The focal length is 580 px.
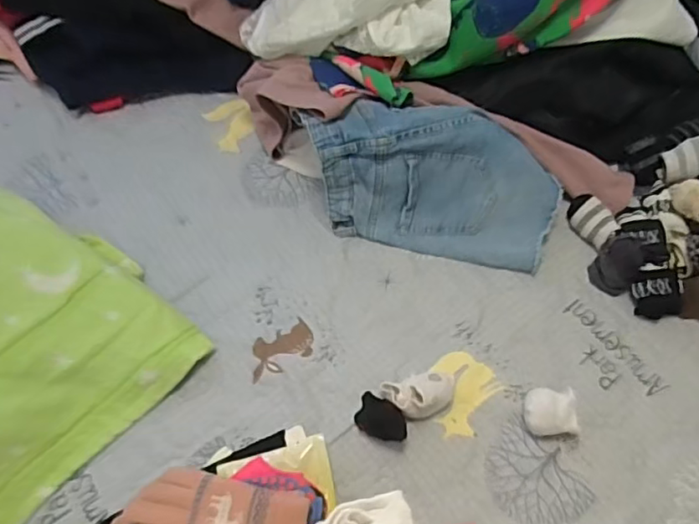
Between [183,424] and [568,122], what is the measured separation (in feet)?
2.394

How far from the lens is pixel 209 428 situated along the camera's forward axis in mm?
797

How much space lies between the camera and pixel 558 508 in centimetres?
69.2

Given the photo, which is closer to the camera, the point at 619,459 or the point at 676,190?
the point at 619,459

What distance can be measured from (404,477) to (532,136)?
54.7 centimetres

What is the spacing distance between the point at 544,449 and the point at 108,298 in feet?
2.004

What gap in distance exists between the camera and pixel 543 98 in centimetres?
88.8

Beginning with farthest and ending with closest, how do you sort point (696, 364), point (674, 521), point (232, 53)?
1. point (232, 53)
2. point (696, 364)
3. point (674, 521)

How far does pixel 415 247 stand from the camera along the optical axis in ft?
2.932

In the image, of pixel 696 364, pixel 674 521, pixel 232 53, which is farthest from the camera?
pixel 232 53

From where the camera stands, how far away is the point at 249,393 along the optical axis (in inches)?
31.94

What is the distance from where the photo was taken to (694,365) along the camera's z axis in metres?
0.754

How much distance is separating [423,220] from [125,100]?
585 mm

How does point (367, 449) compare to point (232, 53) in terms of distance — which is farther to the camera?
point (232, 53)

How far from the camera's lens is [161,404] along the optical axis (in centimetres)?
82.3

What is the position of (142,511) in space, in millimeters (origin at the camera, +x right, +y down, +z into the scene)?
(-218, 267, 641)

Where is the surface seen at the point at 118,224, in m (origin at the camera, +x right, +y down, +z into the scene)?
(-0.355, -0.057, 0.958)

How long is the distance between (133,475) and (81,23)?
2.410 feet

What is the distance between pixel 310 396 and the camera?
78.8 centimetres

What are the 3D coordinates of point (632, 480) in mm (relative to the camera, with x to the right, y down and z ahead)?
(361, 278, 694)

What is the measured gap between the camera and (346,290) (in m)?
0.865

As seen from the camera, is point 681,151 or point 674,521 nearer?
point 674,521

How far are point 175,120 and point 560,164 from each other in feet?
2.159
